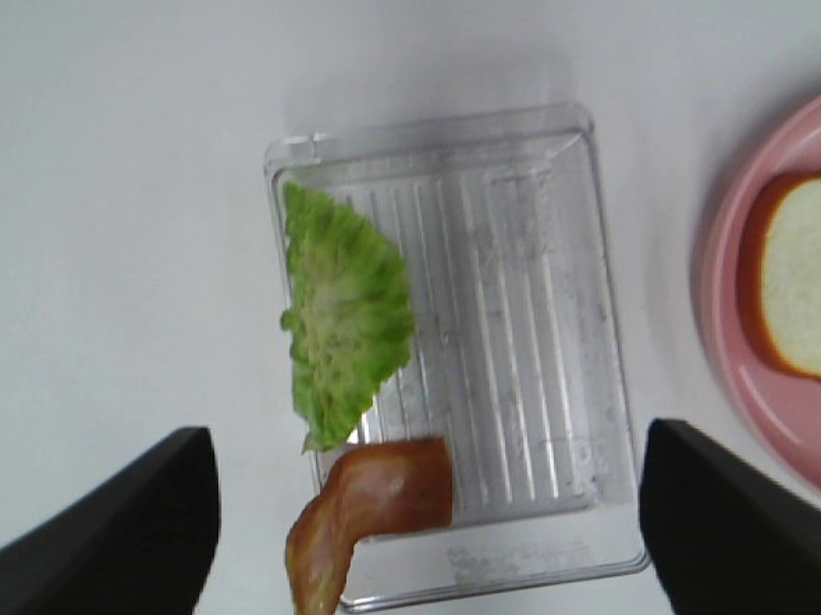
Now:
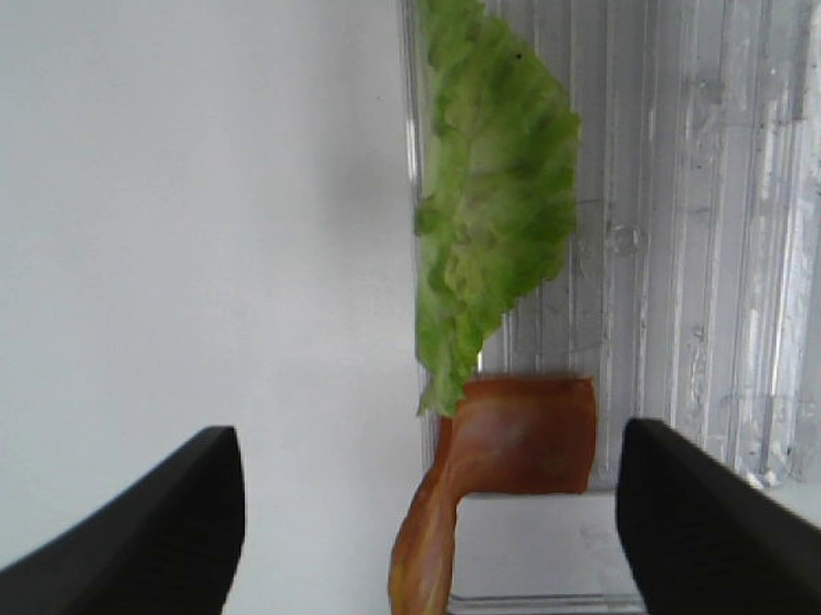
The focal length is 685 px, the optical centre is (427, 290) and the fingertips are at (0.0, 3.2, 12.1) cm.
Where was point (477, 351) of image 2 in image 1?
[356, 422]
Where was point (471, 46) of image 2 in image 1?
[327, 223]
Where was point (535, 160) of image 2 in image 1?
[380, 290]
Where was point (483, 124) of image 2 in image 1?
[343, 269]
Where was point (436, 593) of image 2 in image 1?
[328, 582]
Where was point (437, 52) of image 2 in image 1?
[301, 227]
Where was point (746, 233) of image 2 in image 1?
[528, 325]
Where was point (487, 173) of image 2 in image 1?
[348, 300]
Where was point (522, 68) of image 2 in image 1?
[364, 234]
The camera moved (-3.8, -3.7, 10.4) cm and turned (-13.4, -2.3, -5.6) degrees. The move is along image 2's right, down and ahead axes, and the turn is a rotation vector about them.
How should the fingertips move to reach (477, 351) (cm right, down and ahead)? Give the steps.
Same point in image 1: (356, 422)
Lens distortion: small
Without the rotation = (356, 422) rotated by (13.4, 2.3, 5.6) degrees = (380, 254)
Parallax in x = 380 - 477 = -97 px
Pixels from centre = 380 - 427 = -47 px
Depth = (focal length * move right - pixels from centre * move ahead) / parallax = (685 * (-3.8) - (-47) * 10.4) / (-97) = (-2603 - (-488.8)) / (-97) = -2114.2 / (-97) = 21.8 cm
Right of the camera = (x - centre x) * depth / focal length = (477 - 427) * 21.8 / 685 = 1.6 cm
Down from the camera = (y - centre y) * depth / focal length = (351 - 290) * 21.8 / 685 = 1.9 cm
Offset = (right, down, depth) - fingertips = (1.6, 1.9, 21.8) - (0.0, 3.2, 12.1) = (1.6, -1.3, 9.7) cm
Would closing now pinch that exact spot? no
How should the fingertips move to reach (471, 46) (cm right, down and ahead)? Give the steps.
Same point in image 1: (327, 223)
Lens distortion: small
Without the rotation = (327, 223) rotated by (13.4, 2.3, 5.6) degrees = (366, 47)
Parallax in x = 366 - 471 = -105 px
Pixels from centre = 366 - 427 = -61 px
Depth = (focal length * move right - pixels from centre * move ahead) / parallax = (685 * (-3.8) - (-61) * 10.4) / (-105) = (-2603 - (-634.4)) / (-105) = -1968.6 / (-105) = 18.7 cm
Right of the camera = (x - centre x) * depth / focal length = (471 - 427) * 18.7 / 685 = 1.2 cm
Down from the camera = (y - centre y) * depth / focal length = (46 - 290) * 18.7 / 685 = -6.7 cm
Offset = (right, down, depth) - fingertips = (1.2, -6.7, 18.7) - (0.0, 3.2, 12.1) = (1.2, -9.9, 6.6) cm
Would closing now pinch that exact spot? no
